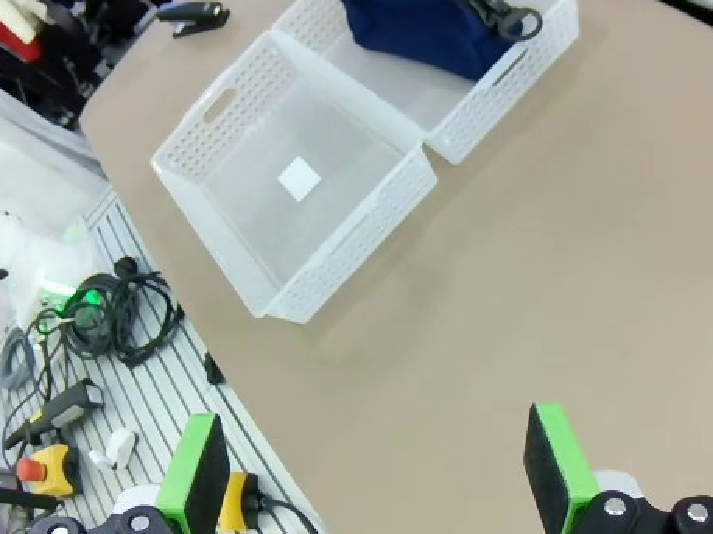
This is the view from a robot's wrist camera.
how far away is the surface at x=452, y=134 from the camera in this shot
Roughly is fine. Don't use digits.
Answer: nineteen inches
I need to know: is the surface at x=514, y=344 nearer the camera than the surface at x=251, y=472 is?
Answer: yes
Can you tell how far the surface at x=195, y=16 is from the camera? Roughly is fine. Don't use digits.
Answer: thirty-one inches
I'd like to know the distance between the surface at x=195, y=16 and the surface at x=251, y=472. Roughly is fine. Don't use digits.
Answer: twenty-six inches
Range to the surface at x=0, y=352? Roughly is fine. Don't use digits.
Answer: forty-one inches
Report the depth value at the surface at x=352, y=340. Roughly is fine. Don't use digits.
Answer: twenty-one inches
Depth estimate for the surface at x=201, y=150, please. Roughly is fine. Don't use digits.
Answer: twenty-six inches
